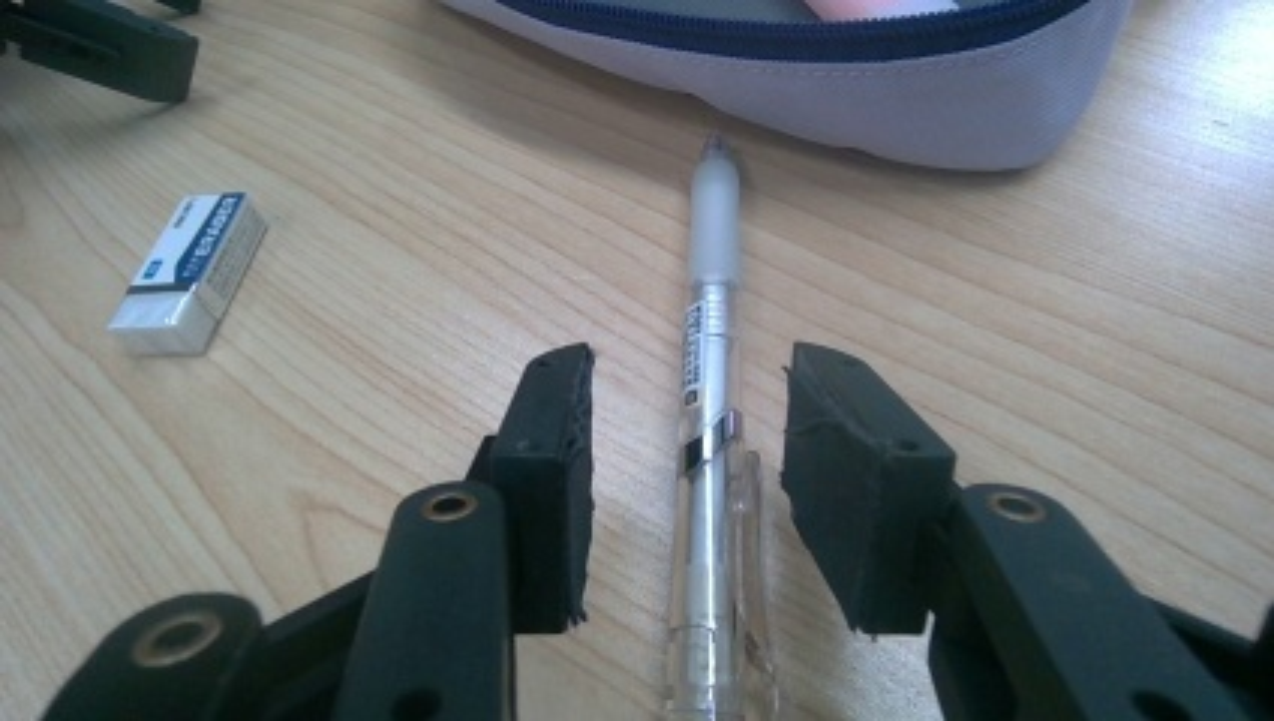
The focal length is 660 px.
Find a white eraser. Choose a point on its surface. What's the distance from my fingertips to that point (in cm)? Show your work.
Where the fingertips would meet: at (687, 397), depth ≈ 11.2 cm
White eraser: at (187, 277), depth ≈ 14.8 cm
Forward = object depth - fingertip depth = 14.8 - 11.2 = 3.6 cm
Right of the fingertips ≈ -11.1 cm
Down from the fingertips ≈ -2.5 cm
Straight-line distance = √(forward² + right² + down²) = √(3.6² + (-11.1)² + (-2.5)²) = 11.9 cm
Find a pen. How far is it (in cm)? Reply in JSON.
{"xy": [713, 602], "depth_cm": 10.2}
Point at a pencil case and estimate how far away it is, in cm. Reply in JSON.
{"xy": [957, 88], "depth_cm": 13.4}
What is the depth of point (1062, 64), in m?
0.14
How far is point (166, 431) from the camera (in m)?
0.14
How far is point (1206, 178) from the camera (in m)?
0.15
